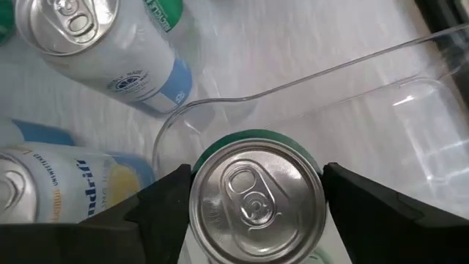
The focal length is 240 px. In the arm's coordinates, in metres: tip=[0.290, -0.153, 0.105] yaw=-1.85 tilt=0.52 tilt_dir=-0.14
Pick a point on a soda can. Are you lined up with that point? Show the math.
Soda can: at (258, 210)
Where the gripper would land: (261, 172)
Offset right in the picture ≈ -0.001 m
Offset up in the picture ≈ -0.015 m
Picture right, in the arm's axes = (cos(yaw), sin(yaw)) = (cos(-1.85), sin(-1.85)) = (-0.276, -0.961)
Picture up, in the arm's axes = (-sin(yaw), cos(yaw)) = (0.961, -0.276)
Move = offset right * picture right + offset up * picture up = -0.001 * (-0.276, -0.961) + (-0.015) * (0.961, -0.276) = (-0.014, 0.005) m
New position = tip + move = (0.290, -0.153) + (-0.014, 0.005) = (0.276, -0.148) m
Length of the move = sqrt((-0.014)^2 + 0.005^2) = 0.015 m
Lined up (within 0.02 m)? 0.015 < 0.02, so yes
